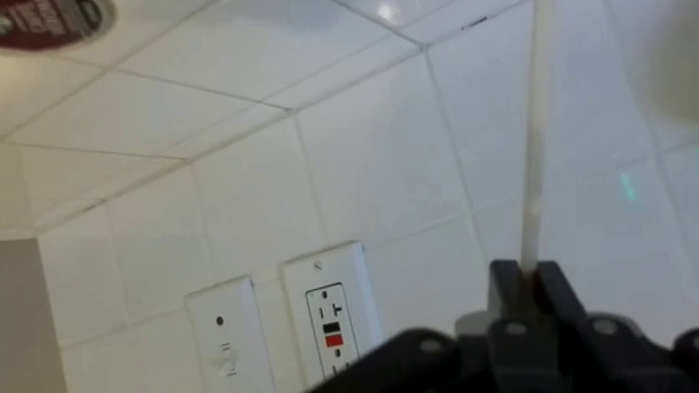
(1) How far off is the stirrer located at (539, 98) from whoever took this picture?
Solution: around 16.8 centimetres
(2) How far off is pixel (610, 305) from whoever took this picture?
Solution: around 32.6 centimetres
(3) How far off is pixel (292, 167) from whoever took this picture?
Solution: around 46.1 centimetres
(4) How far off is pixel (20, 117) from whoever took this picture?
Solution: around 37.4 centimetres
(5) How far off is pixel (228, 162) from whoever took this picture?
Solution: around 49.7 centimetres
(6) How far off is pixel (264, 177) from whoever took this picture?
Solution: around 47.6 centimetres
